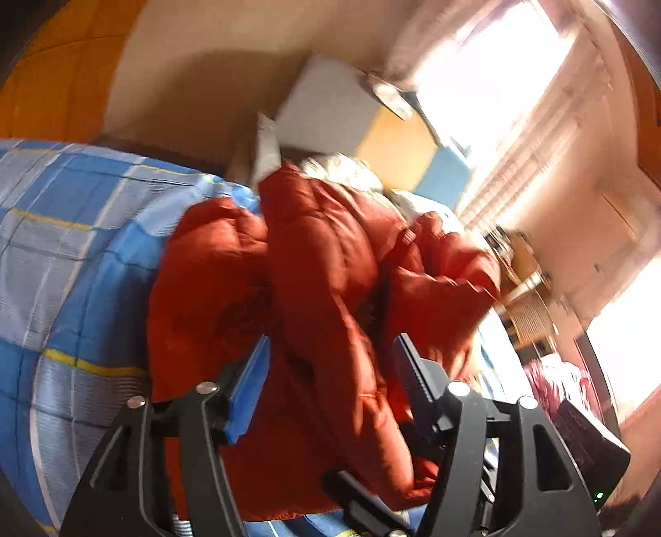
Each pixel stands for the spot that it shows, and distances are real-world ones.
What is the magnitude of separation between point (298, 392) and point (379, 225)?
129 mm

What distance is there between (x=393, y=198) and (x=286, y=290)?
2.952 feet

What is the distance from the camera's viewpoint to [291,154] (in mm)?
895

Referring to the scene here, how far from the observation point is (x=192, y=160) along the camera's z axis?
3.518 feet

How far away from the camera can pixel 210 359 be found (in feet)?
0.46

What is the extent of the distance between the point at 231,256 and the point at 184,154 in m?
1.24

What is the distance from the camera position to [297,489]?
0.375ft

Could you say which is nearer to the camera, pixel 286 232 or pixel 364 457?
pixel 364 457

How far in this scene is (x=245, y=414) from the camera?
0.246 ft

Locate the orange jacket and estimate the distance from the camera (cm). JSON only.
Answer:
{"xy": [322, 297], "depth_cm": 14.2}

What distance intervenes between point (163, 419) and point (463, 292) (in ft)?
0.53

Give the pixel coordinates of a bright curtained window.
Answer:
(496,82)

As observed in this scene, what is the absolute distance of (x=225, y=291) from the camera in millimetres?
163

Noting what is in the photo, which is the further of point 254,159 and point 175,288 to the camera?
point 254,159

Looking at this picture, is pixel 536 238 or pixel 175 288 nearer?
pixel 175 288

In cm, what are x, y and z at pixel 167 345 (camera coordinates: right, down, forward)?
(-10.6, 4.6, 13.8)

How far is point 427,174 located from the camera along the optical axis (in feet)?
3.76

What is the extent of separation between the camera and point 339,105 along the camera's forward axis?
824mm

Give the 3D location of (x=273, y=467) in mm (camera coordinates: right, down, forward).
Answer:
(-34, 118, 121)
